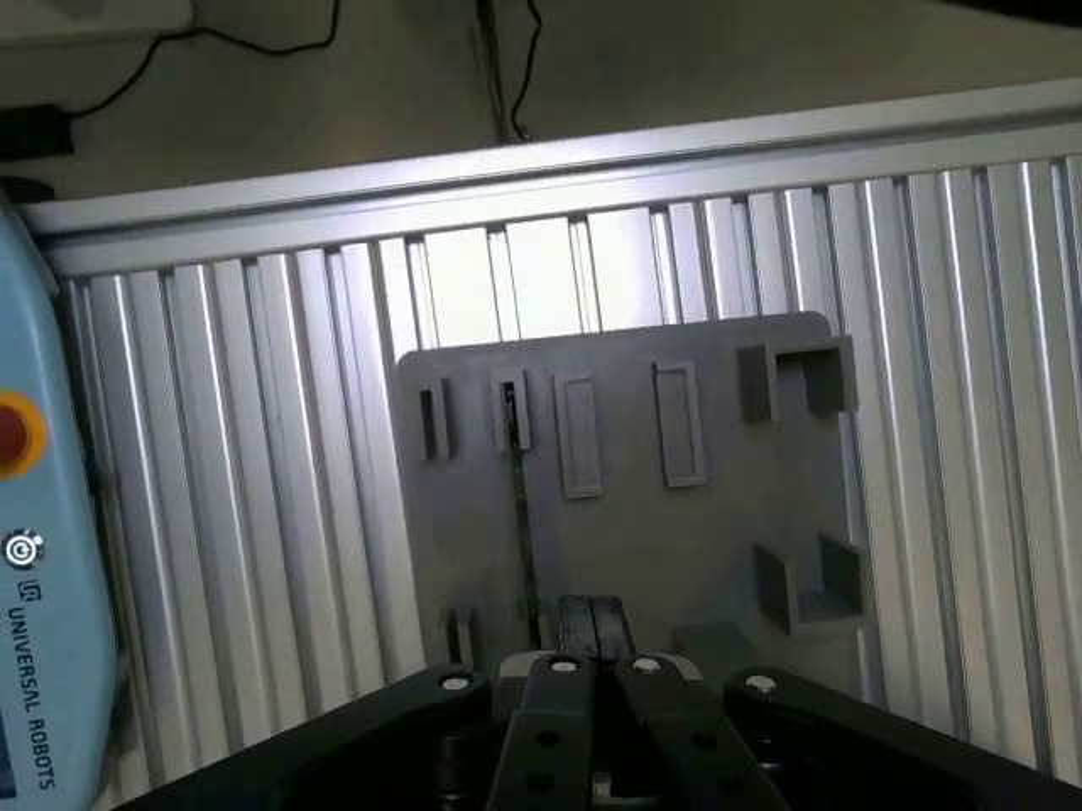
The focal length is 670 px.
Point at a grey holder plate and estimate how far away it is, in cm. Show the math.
Pixel: (682, 460)
Edges: (408, 515), (841, 470)
Apparent size = sqrt((841 - 408)^2 + (515 - 470)^2) = 435 px
Physical size: about 20.9 cm
Distance = focal length * physical size / apparent size = 670 * 20.9 / 435 = 32.2 cm
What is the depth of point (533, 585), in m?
0.315
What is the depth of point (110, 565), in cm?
31.8
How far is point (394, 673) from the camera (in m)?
0.322
